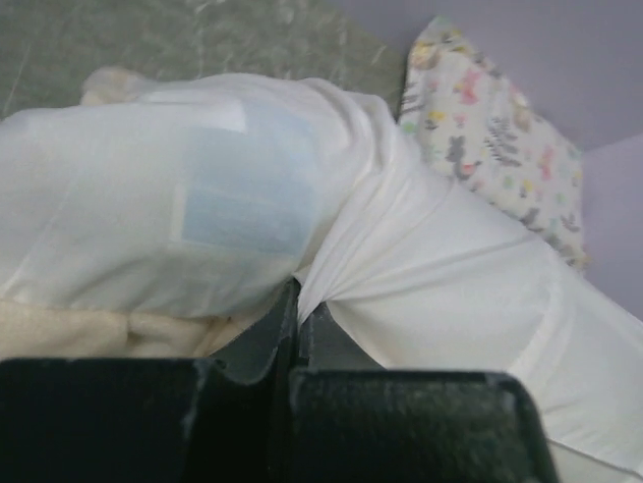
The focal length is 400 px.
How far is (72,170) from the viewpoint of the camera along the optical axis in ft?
0.470

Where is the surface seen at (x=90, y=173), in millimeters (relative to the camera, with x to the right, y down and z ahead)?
(-85, -25, 145)

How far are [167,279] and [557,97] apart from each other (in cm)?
86.3

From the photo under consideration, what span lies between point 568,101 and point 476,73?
9.39 inches

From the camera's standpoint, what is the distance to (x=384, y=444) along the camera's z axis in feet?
0.098

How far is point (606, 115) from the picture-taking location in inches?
31.33

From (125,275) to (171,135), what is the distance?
0.057 meters

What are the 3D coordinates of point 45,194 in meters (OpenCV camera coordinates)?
(-0.099, -0.017, 0.141)

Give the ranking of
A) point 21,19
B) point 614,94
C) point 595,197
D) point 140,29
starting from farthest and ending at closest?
point 595,197
point 614,94
point 140,29
point 21,19

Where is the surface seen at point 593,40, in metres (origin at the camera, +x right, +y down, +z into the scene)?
(0.447, -0.330, 0.650)

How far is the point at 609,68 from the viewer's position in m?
0.696

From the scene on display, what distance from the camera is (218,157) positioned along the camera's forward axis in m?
0.160

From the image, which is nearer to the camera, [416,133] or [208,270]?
[208,270]

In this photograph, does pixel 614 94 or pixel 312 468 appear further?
pixel 614 94

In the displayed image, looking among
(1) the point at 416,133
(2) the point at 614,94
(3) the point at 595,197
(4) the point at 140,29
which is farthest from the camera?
(3) the point at 595,197

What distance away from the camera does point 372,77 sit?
0.680 meters

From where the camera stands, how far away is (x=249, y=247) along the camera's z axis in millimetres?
162

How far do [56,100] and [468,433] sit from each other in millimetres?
498

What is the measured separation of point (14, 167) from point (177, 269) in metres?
0.066

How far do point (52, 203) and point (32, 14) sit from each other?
1.315 feet

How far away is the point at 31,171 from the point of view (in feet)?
0.458

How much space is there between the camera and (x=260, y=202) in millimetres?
164

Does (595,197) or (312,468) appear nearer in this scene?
(312,468)
